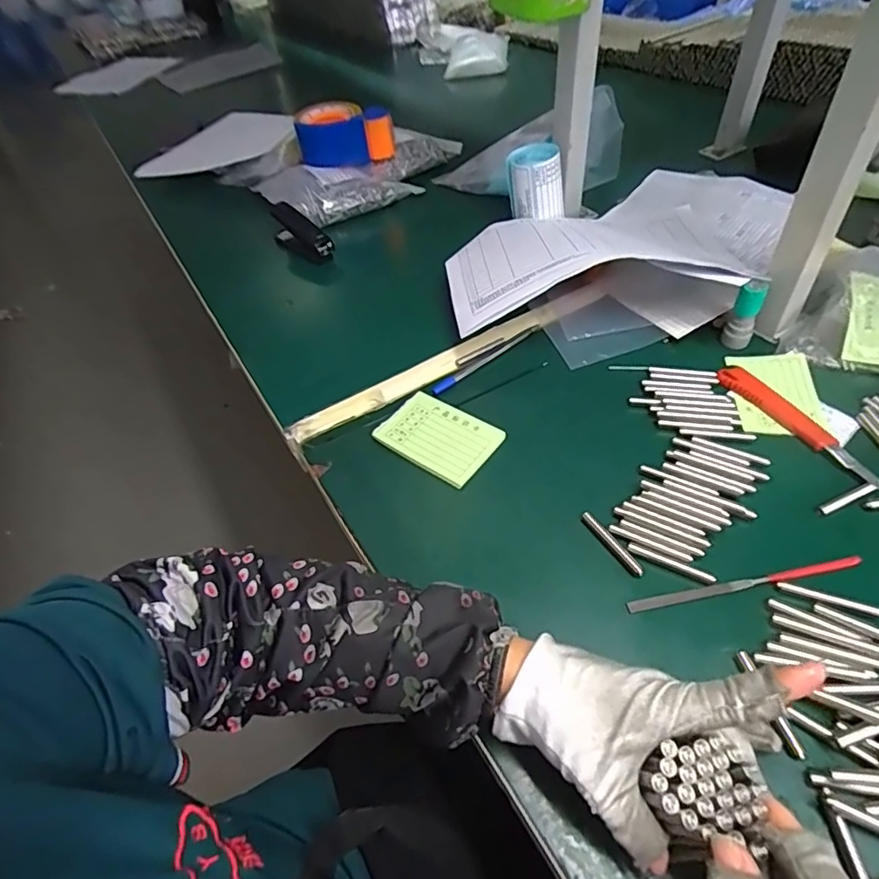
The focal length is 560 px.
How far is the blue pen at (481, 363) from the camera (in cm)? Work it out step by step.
Edges: (431, 395), (530, 330)
Physical size across the line of sight ≈ 11.6 cm
Size in pixels = √((530 - 431)² + (395 - 330)²) = 118 px
Depth = focal length · physical size / size in pixels = 560 · 11.6 / 118 = 55.1 cm
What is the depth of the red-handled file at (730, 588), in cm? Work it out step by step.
Edges: (628, 609), (861, 559)
Physical size across the line of sight ≈ 16.0 cm
Size in pixels = √((861 - 628)² + (609 - 559)²) = 238 px
Depth = focal length · physical size / size in pixels = 560 · 16.0 / 238 = 37.6 cm
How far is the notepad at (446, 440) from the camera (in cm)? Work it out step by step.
Edges: (395, 411), (484, 463)
Physical size across the line of sight ≈ 8.9 cm
Size in pixels = √((484 - 395)² + (463 - 411)²) = 103 px
Depth = focal length · physical size / size in pixels = 560 · 8.9 / 103 = 48.4 cm
